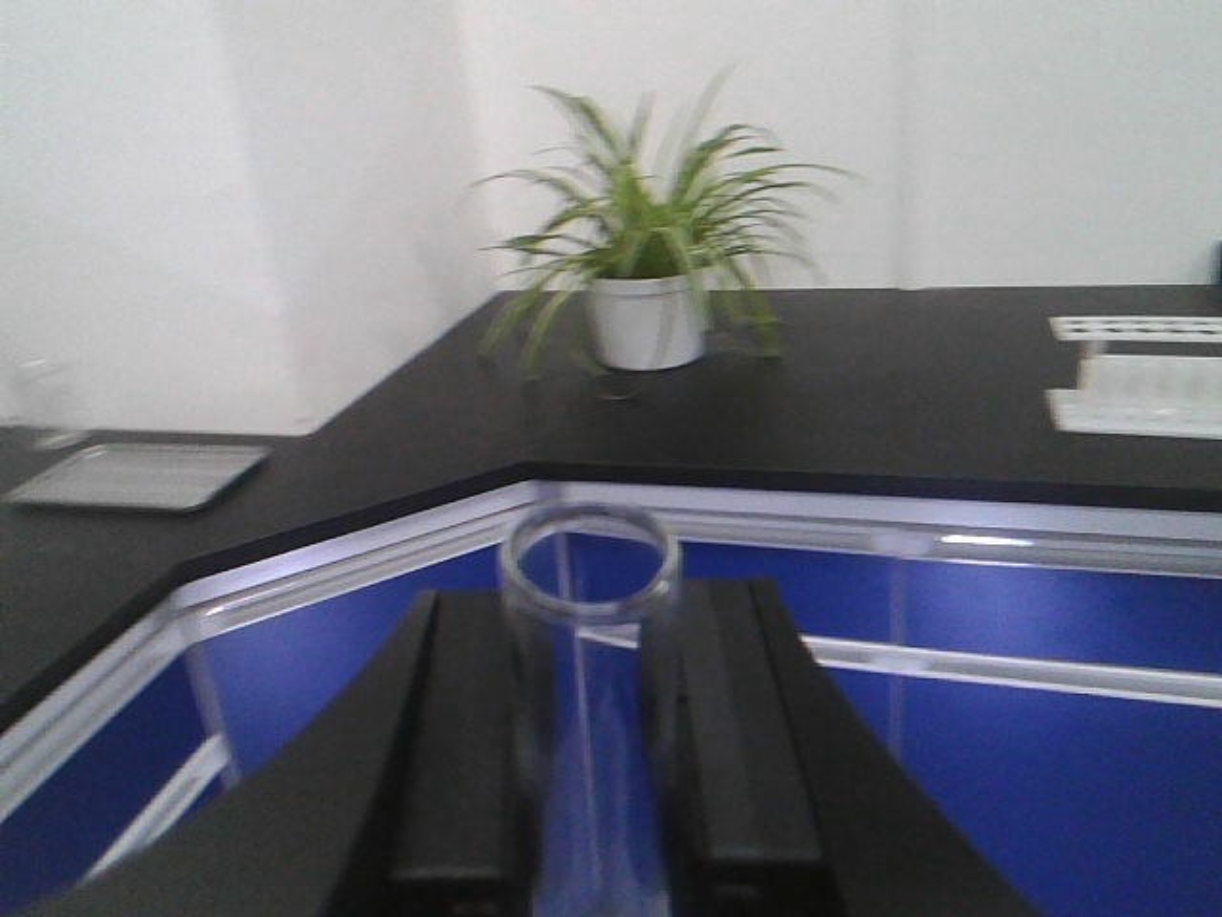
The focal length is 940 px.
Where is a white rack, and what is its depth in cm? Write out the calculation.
Pixel: (1131, 392)
Endpoints: (1133, 434), (1137, 315)
Size in the image = √((1137 - 1133)² + (434 - 315)²) = 119 px
Real size ≈ 12.6 cm
Depth = focal length × real size / size in the image = 940 × 12.6 / 119 = 99.5 cm
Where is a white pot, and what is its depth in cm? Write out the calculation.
Pixel: (646, 323)
Endpoints: (593, 325), (703, 322)
Size in the image = √((703 - 593)² + (325 - 322)²) = 110 px
Real size ≈ 14.7 cm
Depth = focal length × real size / size in the image = 940 × 14.7 / 110 = 125.6 cm
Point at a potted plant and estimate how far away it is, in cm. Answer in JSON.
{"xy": [642, 237], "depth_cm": 115.3}
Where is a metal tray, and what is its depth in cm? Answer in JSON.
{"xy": [121, 476], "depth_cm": 104.4}
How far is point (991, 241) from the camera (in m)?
1.501
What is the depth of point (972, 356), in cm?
120.3
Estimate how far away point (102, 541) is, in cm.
91.8
